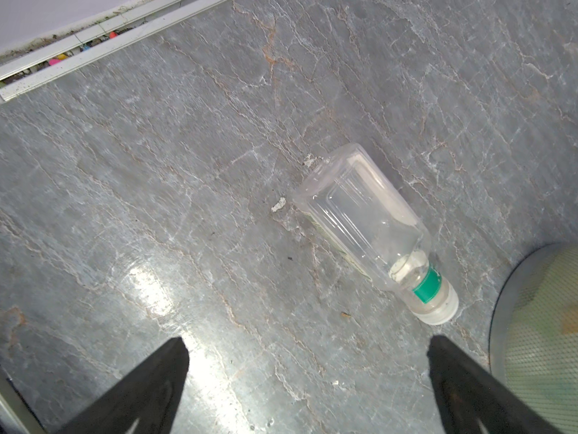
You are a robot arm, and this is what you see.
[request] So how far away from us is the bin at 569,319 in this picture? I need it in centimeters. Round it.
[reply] about 19 centimeters
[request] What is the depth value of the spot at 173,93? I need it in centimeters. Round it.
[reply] about 21 centimeters
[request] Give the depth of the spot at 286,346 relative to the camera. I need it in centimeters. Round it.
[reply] about 22 centimeters
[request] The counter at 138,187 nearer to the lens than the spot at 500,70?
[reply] yes
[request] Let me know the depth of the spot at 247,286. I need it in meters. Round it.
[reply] about 0.21 meters
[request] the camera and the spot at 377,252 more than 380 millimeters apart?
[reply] no
